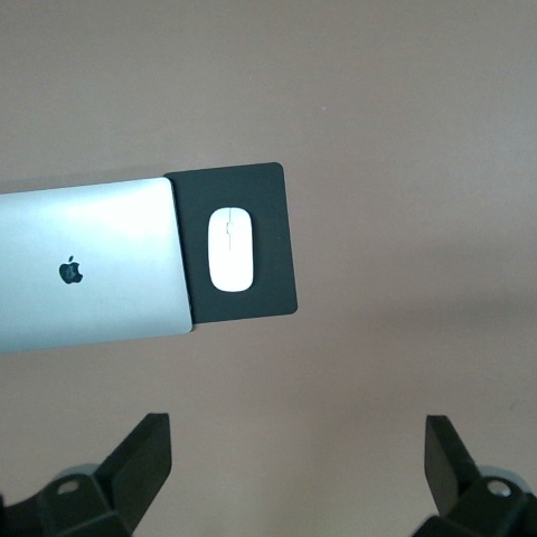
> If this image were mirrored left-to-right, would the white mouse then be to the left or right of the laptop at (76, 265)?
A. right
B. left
B
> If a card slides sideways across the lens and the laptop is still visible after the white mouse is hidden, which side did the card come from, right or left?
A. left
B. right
B
